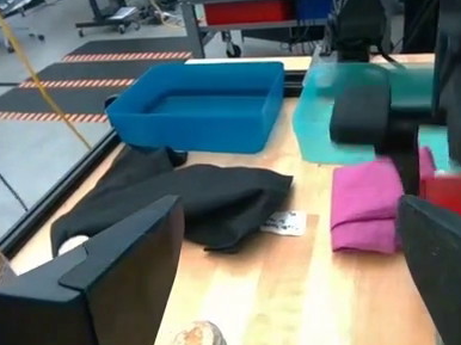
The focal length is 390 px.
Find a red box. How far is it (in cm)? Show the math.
Position in the image: (268, 10)
Endpoints: (206, 15), (294, 8)
Size in the image = sqrt((294 - 206)^2 + (15 - 8)^2) = 88 px
Actual size ≈ 55.4 cm
Depth = focal length * actual size / size in the image = 390 * 55.4 / 88 = 245.5 cm
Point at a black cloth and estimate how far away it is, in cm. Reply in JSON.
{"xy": [233, 196], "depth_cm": 42.0}
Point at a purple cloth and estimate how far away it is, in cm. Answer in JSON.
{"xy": [366, 190], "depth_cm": 42.2}
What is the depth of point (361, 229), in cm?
39.0
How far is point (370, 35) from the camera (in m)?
0.588
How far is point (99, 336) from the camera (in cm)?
6.2
